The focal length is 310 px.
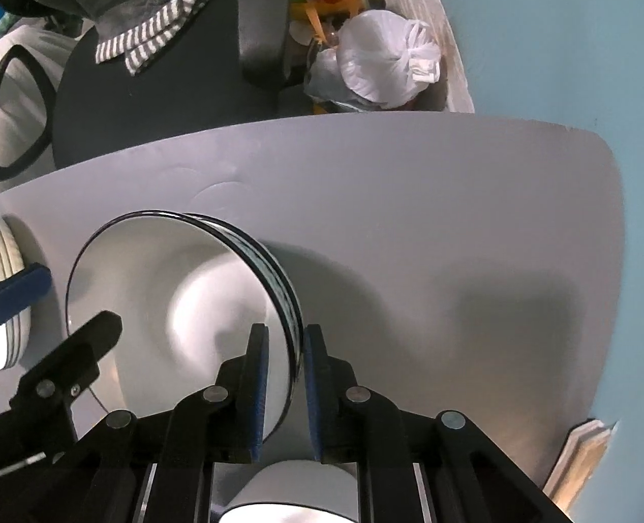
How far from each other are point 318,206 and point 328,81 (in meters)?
0.496

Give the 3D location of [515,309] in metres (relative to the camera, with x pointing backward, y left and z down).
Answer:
(-0.171, -0.124, 0.030)

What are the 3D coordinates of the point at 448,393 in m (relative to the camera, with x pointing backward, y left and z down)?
(-0.182, -0.085, 0.086)

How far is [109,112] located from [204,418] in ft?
1.805

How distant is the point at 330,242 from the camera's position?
0.575 feet

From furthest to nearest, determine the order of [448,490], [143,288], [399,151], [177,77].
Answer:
[177,77], [399,151], [143,288], [448,490]

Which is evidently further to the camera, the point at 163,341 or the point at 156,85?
the point at 156,85

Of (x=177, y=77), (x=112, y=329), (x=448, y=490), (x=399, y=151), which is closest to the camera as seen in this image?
(x=448, y=490)

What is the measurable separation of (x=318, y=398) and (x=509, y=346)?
0.517ft

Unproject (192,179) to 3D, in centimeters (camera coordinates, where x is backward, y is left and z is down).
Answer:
(-17.7, 7.9, -5.1)

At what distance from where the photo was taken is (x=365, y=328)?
18.0 cm

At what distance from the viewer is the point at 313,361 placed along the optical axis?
0.094 m

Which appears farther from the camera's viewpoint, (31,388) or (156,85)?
(156,85)

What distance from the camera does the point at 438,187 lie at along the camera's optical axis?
0.166 m

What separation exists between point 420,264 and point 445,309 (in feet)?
0.105

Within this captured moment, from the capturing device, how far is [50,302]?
0.204 m

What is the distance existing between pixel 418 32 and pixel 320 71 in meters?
0.220

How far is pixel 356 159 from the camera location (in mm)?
168

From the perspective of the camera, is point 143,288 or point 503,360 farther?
point 503,360

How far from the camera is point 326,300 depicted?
7.08 inches

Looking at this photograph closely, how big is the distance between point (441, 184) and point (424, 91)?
47.2cm

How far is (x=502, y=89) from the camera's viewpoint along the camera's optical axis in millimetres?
311

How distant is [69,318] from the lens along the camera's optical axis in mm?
106
